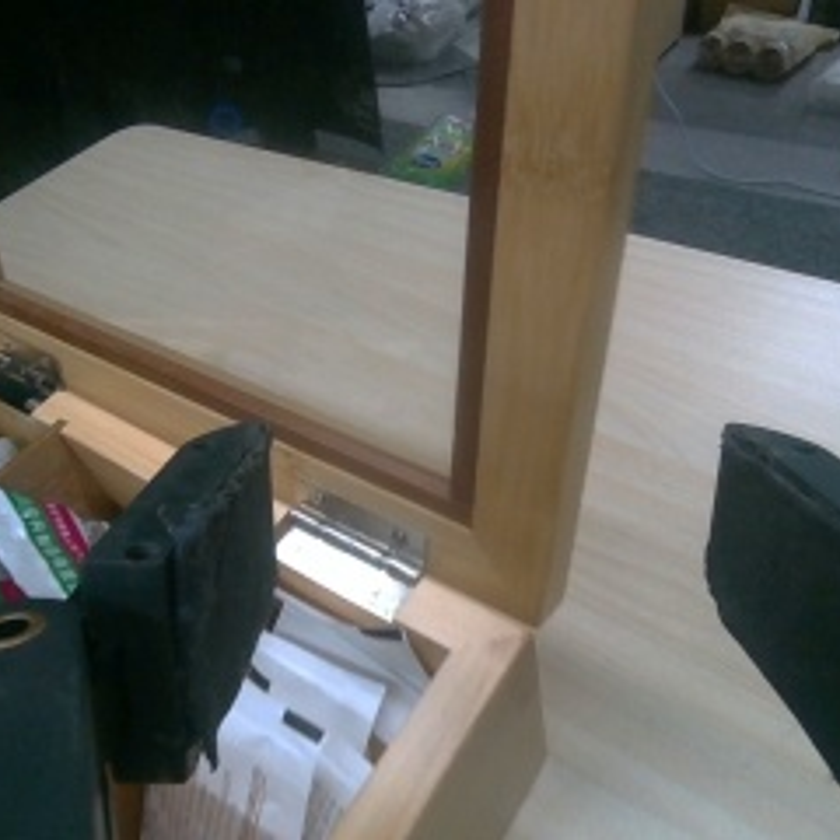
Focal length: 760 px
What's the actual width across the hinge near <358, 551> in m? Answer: 0.020
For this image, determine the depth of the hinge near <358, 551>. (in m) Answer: 0.175
